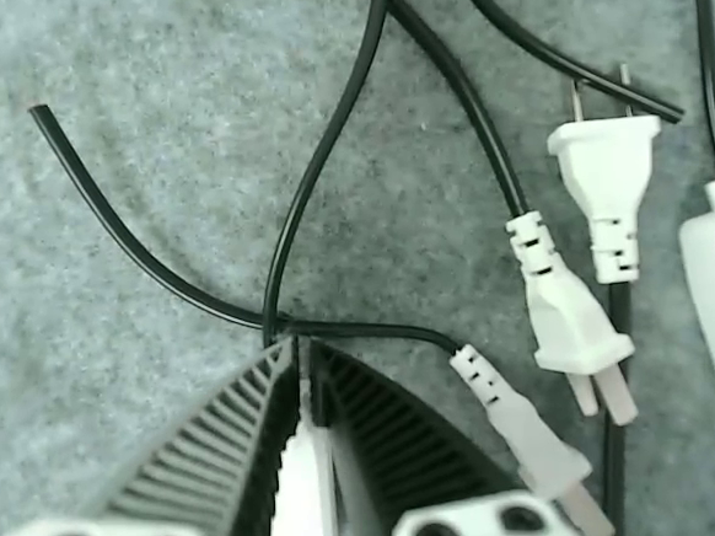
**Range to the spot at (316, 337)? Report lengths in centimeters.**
13.8

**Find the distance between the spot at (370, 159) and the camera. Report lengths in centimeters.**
13.4

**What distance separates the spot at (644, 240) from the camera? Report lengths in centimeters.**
13.5

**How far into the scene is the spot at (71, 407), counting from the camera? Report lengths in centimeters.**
14.0

